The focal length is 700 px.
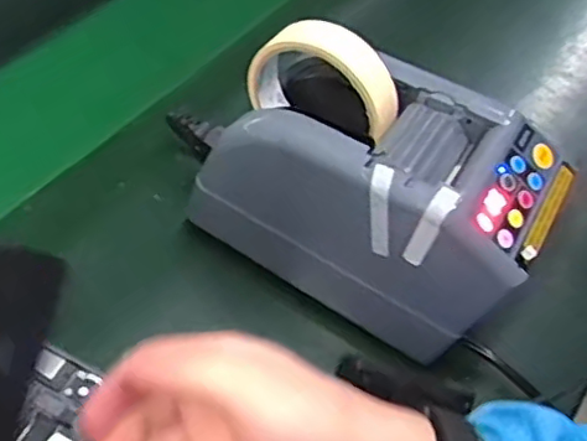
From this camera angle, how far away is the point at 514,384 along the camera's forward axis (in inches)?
18.60

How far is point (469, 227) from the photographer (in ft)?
1.233

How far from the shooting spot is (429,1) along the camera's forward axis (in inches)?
31.20

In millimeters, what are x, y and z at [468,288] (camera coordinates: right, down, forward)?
(98, 38, 397)

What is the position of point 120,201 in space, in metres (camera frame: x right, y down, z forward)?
(-0.129, -0.014, 0.521)

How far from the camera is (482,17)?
0.755 meters

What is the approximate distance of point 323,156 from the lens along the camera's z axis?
39.7 cm

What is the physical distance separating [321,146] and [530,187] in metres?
0.126

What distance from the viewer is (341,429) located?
29.9 cm

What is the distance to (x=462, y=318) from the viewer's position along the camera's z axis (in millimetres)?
416

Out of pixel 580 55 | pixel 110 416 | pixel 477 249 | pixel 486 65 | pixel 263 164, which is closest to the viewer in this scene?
pixel 110 416

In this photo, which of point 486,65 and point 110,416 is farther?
point 486,65

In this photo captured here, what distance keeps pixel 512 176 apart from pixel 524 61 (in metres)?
0.392

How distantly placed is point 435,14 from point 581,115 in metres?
0.219

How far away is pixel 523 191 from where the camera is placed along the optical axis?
0.404 meters

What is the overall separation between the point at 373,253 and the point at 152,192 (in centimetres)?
19.3

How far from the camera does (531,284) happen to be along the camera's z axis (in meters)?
0.530

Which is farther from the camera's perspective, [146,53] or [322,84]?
[146,53]

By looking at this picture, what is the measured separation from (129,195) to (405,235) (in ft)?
0.751

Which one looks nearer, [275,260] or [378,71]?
[378,71]

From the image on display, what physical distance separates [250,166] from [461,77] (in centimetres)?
48.7

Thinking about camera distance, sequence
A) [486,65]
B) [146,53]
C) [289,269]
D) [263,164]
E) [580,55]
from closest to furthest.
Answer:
[263,164]
[289,269]
[146,53]
[580,55]
[486,65]

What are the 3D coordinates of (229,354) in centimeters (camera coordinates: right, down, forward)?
(-2.8, 5.9, 30.7)
